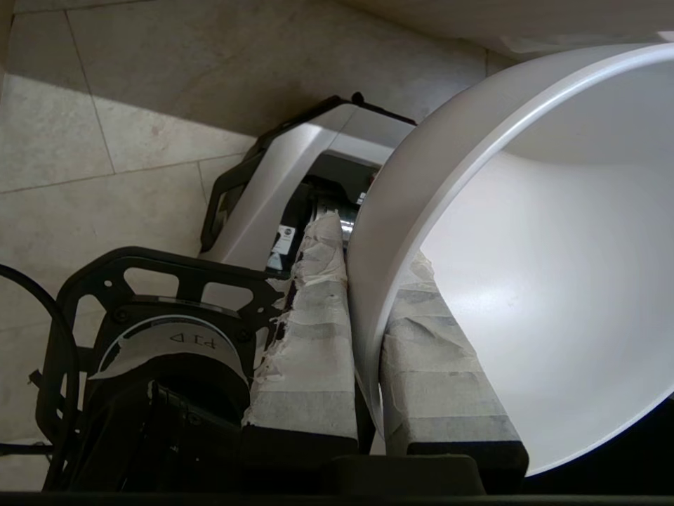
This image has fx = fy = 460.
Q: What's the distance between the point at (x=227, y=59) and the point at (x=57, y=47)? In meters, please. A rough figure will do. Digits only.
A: 0.33
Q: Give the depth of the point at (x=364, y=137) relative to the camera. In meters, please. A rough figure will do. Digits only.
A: 0.85
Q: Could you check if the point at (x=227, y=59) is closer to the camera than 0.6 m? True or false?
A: False.
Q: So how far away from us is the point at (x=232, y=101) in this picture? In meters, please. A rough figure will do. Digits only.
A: 1.01
